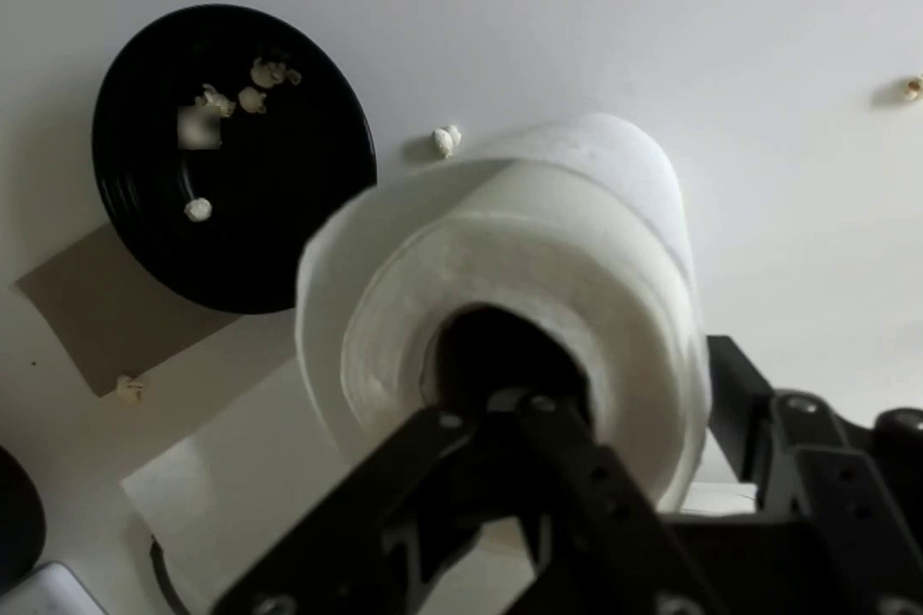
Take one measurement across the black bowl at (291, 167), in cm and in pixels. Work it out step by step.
Real size ≈ 17.9 cm
Opposite edges: (147, 269), (302, 34)
Size in pixels = √((302 − 147)² + (269 − 34)²) = 282 px
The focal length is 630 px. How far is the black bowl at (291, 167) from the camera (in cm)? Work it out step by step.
Distance = focal length × real size / size in pixels = 630 × 17.9 / 282 = 40.0 cm
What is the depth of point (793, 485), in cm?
10.0
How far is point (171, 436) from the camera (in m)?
0.491
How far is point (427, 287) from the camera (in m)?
0.153
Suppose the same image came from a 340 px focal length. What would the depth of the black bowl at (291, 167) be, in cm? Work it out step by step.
Distance = focal length × real size / size in pixels = 340 × 17.9 / 282 = 21.6 cm
